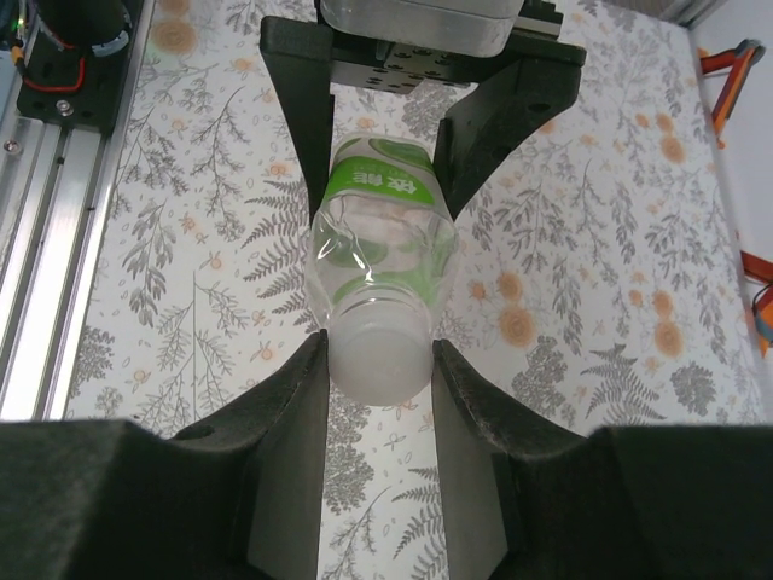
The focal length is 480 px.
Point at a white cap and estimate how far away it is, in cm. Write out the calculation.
Position in the image: (379, 357)
Edges: (381, 300), (381, 405)
Apparent size = 405 − 300 = 105 px
Physical size ≈ 3.1 cm
Distance from the camera = focal length × physical size ÷ apparent size = 480 × 3.1 ÷ 105 = 14.2 cm
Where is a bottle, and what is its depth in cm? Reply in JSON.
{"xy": [382, 259], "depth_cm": 16.4}
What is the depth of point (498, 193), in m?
0.52
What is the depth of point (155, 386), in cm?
36.5
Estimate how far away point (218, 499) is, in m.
0.05
